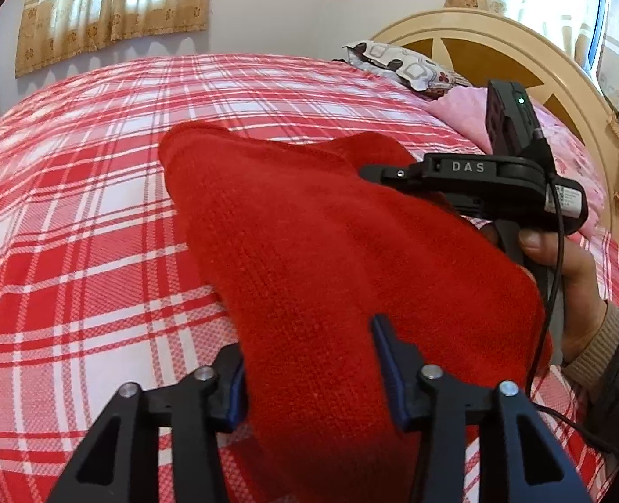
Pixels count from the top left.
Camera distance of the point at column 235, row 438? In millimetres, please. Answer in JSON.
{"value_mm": 92}

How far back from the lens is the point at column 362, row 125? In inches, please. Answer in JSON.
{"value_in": 14.2}

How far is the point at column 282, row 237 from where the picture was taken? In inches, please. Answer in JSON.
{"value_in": 4.4}

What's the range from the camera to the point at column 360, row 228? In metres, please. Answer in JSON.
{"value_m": 0.143}

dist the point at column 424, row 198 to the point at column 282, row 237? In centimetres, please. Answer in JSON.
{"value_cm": 10.8}

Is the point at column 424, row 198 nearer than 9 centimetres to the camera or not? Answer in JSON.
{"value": false}

